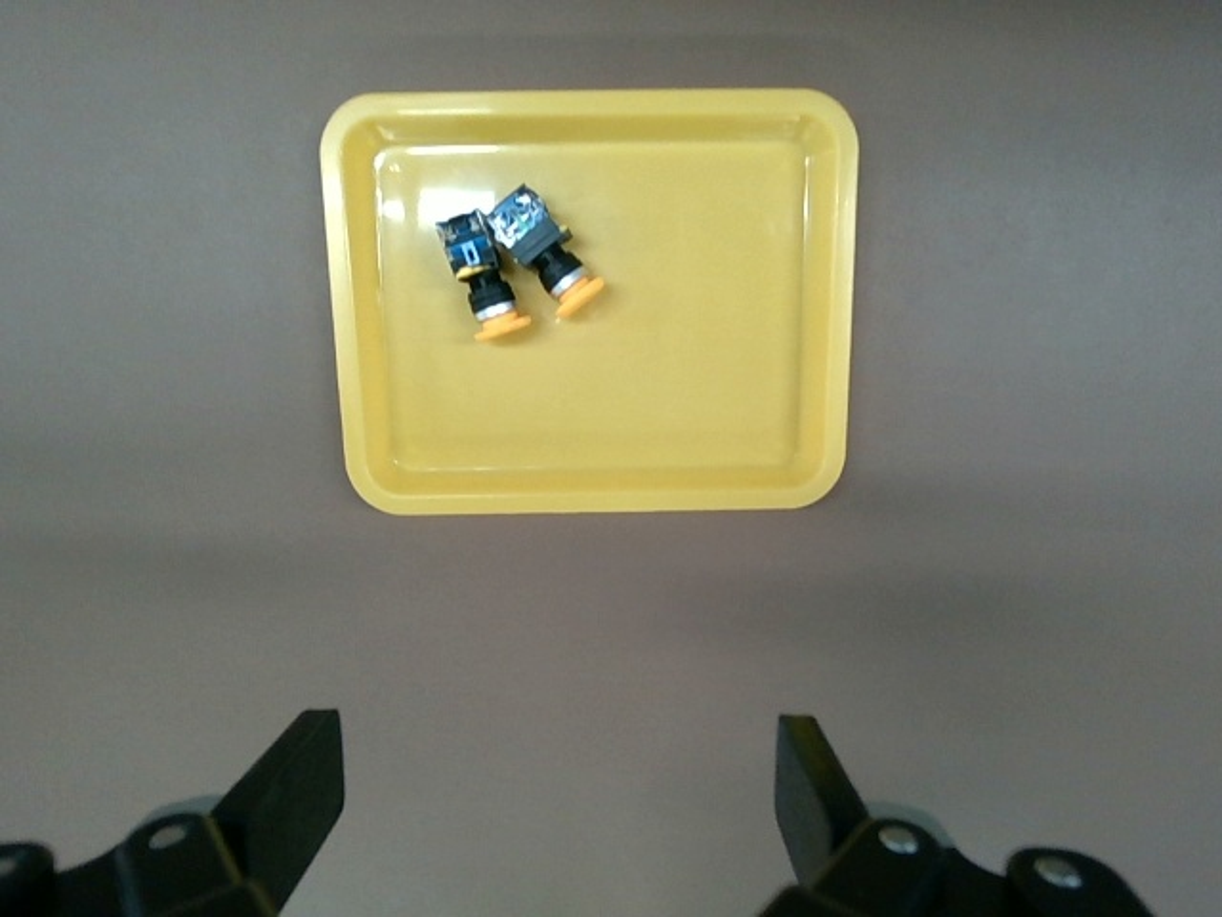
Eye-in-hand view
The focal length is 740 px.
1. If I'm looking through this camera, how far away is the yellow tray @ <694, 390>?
approx. 513 mm
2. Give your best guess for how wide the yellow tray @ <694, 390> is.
approx. 337 mm
